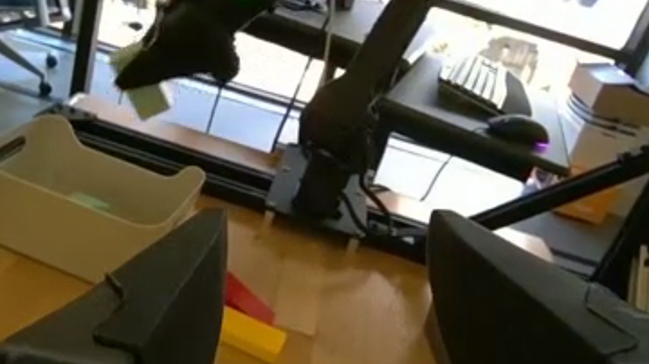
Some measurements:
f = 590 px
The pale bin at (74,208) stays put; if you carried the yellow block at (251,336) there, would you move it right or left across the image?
left
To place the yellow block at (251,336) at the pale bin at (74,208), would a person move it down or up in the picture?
up
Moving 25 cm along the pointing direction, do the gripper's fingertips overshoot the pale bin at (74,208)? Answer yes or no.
No
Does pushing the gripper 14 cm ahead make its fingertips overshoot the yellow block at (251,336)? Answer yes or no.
No
